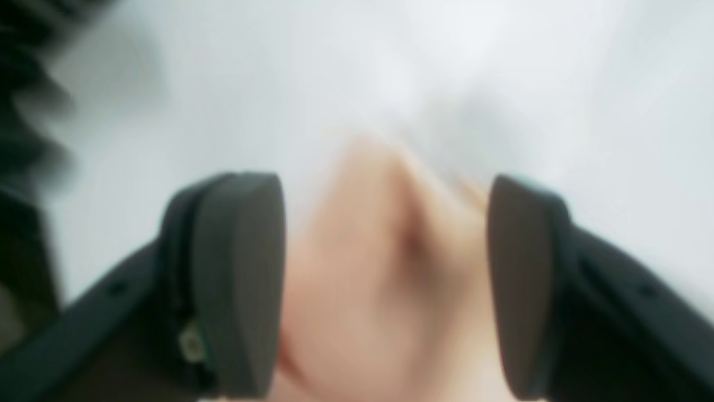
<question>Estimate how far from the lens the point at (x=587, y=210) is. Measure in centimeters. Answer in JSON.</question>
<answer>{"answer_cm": 28.5}</answer>
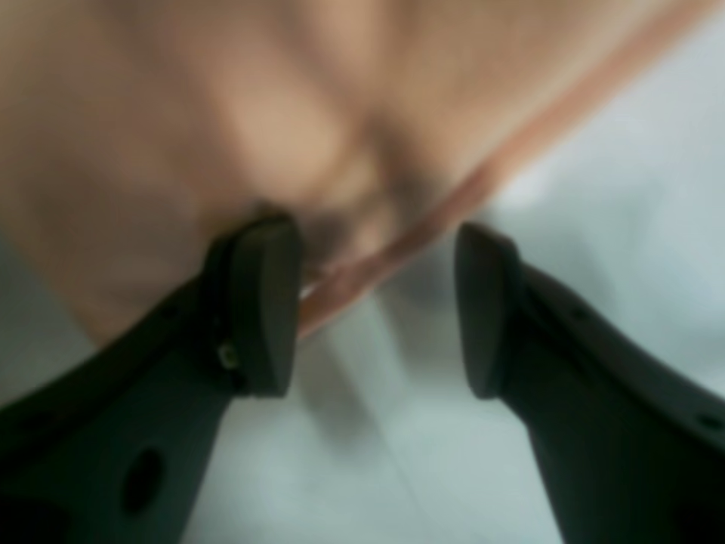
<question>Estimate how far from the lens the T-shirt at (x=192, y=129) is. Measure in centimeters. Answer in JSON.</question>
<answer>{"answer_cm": 13.3}</answer>
